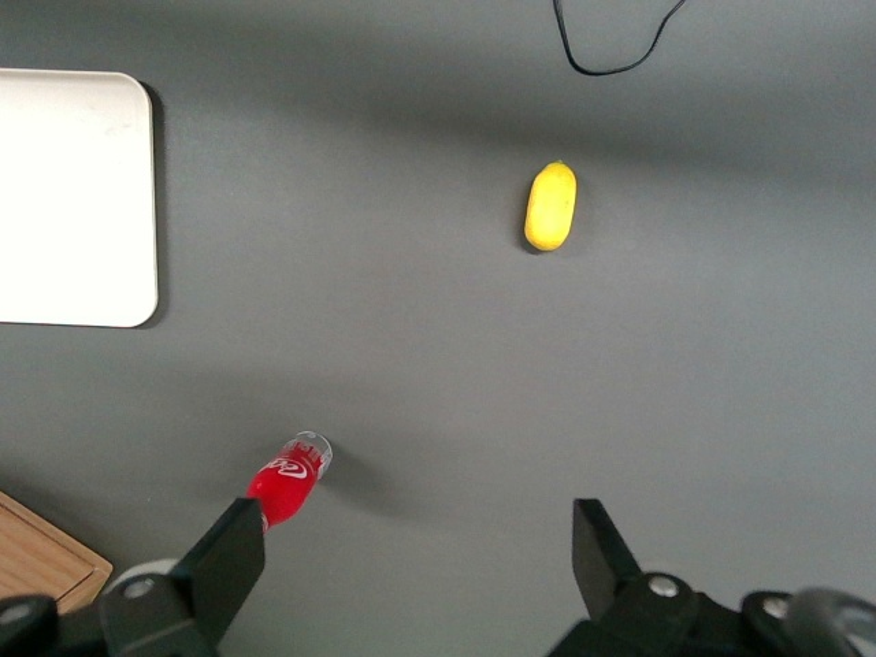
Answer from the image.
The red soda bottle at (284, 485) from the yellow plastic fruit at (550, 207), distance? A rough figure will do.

14in or so.

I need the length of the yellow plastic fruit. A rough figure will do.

Maybe 3in.

